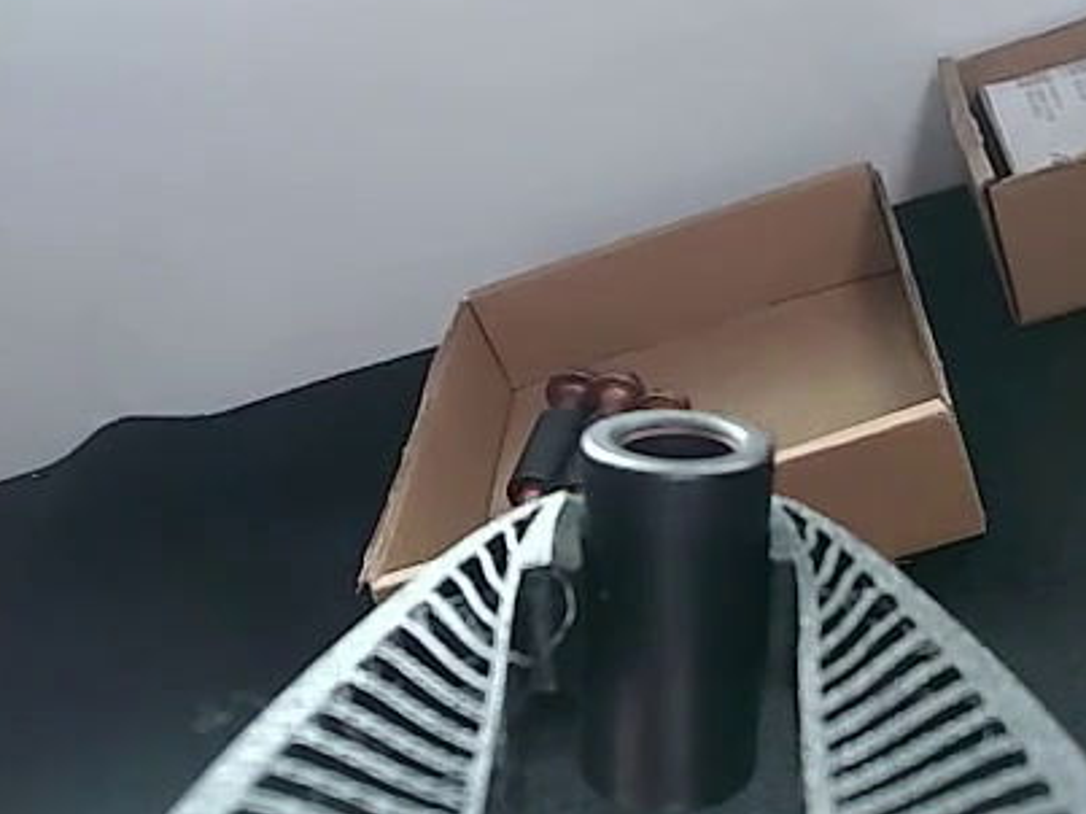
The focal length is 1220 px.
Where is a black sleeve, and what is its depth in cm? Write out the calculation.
Location: (666, 602)
Endpoints: (582, 610), (768, 613)
Size in pixels = sqrt((768 - 582)**2 + (613 - 610)**2) = 186 px
Real size ~ 1.8 cm
Depth = focal length * real size / size in pixels = 1220 * 1.8 / 186 = 11.8 cm
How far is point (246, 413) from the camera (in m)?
0.526
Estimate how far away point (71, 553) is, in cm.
47.0
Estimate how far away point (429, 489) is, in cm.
36.2
